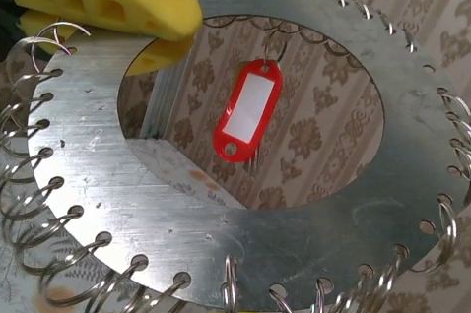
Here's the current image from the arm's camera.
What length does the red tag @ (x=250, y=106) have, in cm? 4.9 centimetres
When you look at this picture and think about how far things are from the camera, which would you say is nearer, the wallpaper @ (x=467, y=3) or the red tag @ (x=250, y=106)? the red tag
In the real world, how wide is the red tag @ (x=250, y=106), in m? 0.019 metres
